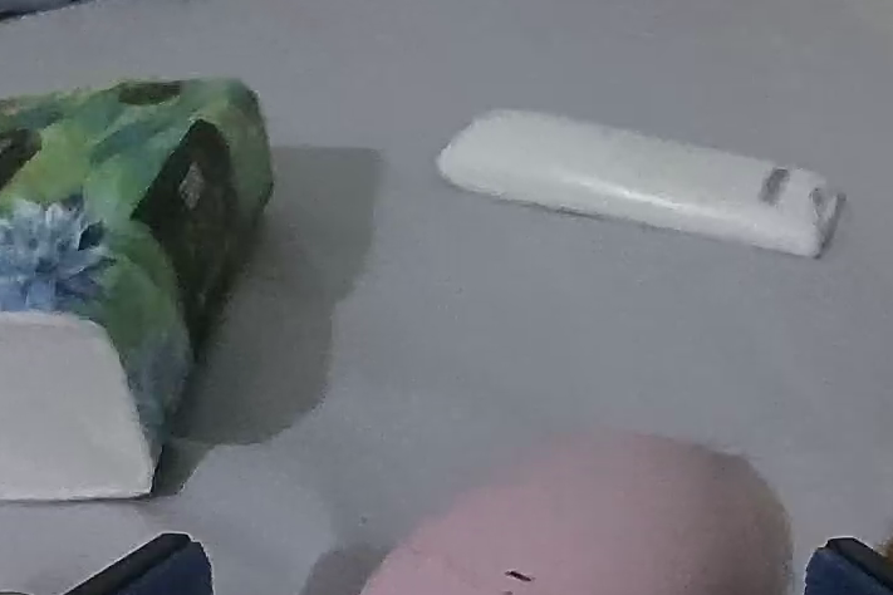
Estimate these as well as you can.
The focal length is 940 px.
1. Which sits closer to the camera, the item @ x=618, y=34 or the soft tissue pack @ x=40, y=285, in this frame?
the soft tissue pack
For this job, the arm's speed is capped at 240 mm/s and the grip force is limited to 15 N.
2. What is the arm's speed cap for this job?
The arm's speed is capped at 240 mm/s.
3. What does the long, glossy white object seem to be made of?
Plastic
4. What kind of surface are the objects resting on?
A plain grey surface
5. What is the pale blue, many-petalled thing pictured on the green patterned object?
Flower
